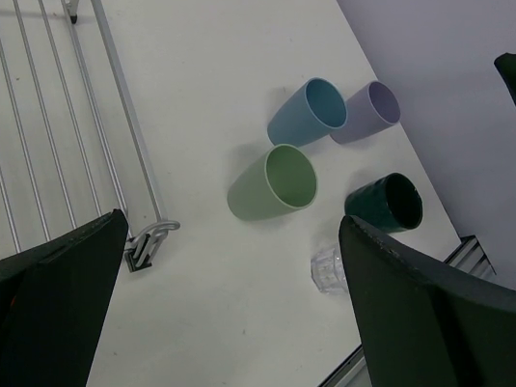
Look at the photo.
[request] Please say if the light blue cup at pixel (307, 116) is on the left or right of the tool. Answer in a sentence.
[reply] Aligning the TCP with the light blue cup at pixel (307, 116) requires a shift to the right.
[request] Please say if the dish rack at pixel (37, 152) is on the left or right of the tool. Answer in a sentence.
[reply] Aligning the TCP with the dish rack at pixel (37, 152) requires a shift to the left.
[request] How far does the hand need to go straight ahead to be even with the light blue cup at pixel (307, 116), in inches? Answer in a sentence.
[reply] The forward distance from the fingertips along the gripper's axis to the light blue cup at pixel (307, 116) is 11.7 inches.
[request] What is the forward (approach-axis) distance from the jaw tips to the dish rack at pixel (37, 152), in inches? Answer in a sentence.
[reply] In the gripper's forward direction, the gap from the tips to the dish rack at pixel (37, 152) measures 7.2 inches.
